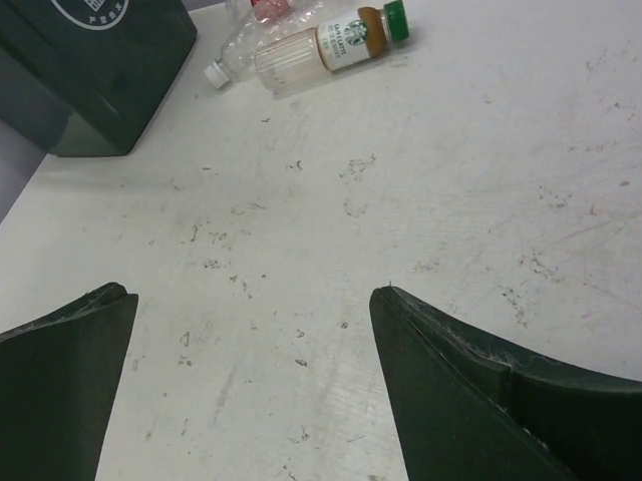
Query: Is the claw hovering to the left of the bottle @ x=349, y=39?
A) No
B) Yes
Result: B
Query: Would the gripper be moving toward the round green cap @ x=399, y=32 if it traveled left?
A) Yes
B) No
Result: B
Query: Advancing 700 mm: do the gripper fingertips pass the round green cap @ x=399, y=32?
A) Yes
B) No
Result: A
